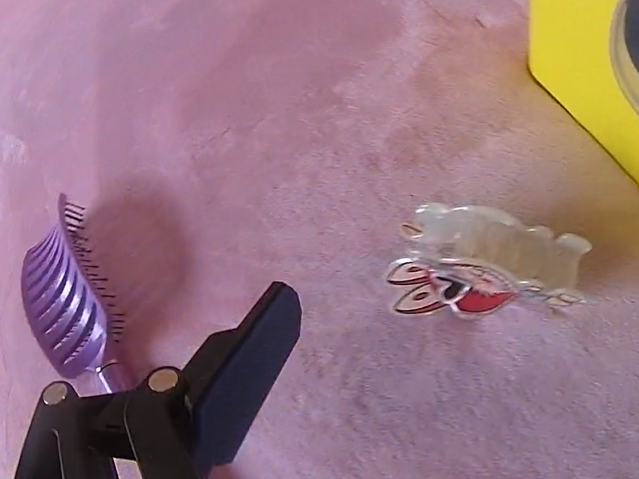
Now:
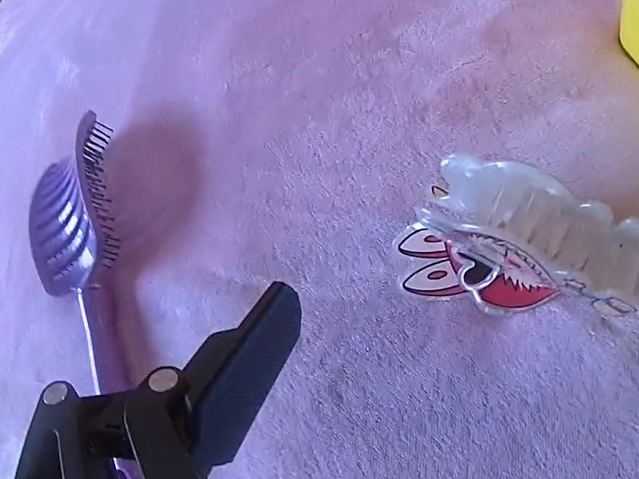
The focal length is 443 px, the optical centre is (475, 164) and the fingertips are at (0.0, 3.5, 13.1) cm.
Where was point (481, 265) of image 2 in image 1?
[456, 284]
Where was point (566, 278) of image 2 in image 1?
[527, 285]
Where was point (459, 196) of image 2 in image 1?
[432, 233]
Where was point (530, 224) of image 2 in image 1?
[494, 250]
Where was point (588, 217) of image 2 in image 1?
[534, 237]
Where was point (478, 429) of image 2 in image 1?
[478, 408]
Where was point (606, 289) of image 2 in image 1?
[556, 288]
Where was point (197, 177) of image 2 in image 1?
[184, 245]
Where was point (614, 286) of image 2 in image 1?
[562, 285]
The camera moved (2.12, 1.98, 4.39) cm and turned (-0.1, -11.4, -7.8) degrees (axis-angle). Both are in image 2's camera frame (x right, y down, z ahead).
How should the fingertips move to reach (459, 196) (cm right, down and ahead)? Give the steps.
Match in image 1: (432, 233)
Lens distortion: small
With the camera's turn undone = (432, 233) rotated by (0.1, 11.4, 7.8) degrees = (511, 232)
Parallax in x = 511 - 459 = 52 px
Pixels from centre = 511 - 475 = 36 px
Depth = (focal length · move right - pixels from centre · move ahead) / parallax = (443 · 2.12 - 36 · 4.39) / 52 = (939.16 - 158.04) / 52 = 781.12 / 52 = 15.0 cm
Right of the camera = (x - centre x) · depth / focal length = (459 - 475) · 15.0 / 443 = -0.5 cm
Down from the camera = (y - centre y) · depth / focal length = (196 - 164) · 15.0 / 443 = 1.1 cm
From the fingertips = (right, down, depth) - fingertips = (-0.5, 1.1, 15.0) - (0.0, 3.5, 13.1) = (-0.5, -2.4, 1.9) cm
Between the fingers? no
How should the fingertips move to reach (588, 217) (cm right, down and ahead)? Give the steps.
Match in image 1: (534, 237)
Lens distortion: small
With the camera's turn undone = (534, 237) rotated by (0.1, 11.4, 7.8) degrees = (616, 253)
Parallax in y = 253 - 217 = 36 px
Pixels from centre = 253 - 164 = 89 px
Depth = (focal length · move down - pixels from centre · move ahead) / parallax = (443 · 1.98 - 89 · 4.39) / 36 = (877.14 - 390.71) / 36 = 486.43 / 36 = 13.5 cm
Right of the camera = (x - centre x) · depth / focal length = (588 - 475) · 13.5 / 443 = 3.4 cm
Down from the camera = (y - centre y) · depth / focal length = (217 - 164) · 13.5 / 443 = 1.6 cm
From the fingertips = (right, down, depth) - fingertips = (3.4, 1.6, 13.5) - (0.0, 3.5, 13.1) = (3.4, -1.9, 0.4) cm
Between the fingers? maybe
